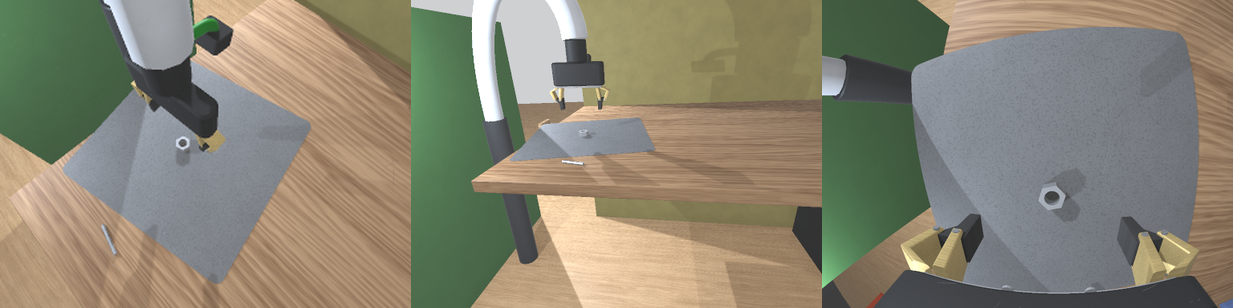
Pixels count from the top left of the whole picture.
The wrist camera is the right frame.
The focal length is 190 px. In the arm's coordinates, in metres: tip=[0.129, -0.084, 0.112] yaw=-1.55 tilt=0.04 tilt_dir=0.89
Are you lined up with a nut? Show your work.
Nut: pixel (1049, 202)
Where the gripper would land: (1053, 192)
Offset right in the image ≈ -0.004 m
Offset up in the image ≈ -0.009 m
Image right, in the arm's axes = (cos(yaw), sin(yaw)) = (cos(-1.55), sin(-1.55)) = (0.021, -1.000)
Image up, in the arm's axes = (-sin(yaw), cos(yaw)) = (1.000, 0.021)
Move = offset right × image right + offset up × image up = -0.004 × (0.021, -1.000) + (-0.009) × (1.000, 0.021) = (-0.009, 0.004) m
New position = tip + move = (0.129, -0.084) + (-0.009, 0.004) = (0.120, -0.080) m
Distance to move = √((-0.009)² + 0.004²) = 0.010 m
Lined up (within 0.02 m)? 0.010 < 0.02, so yes
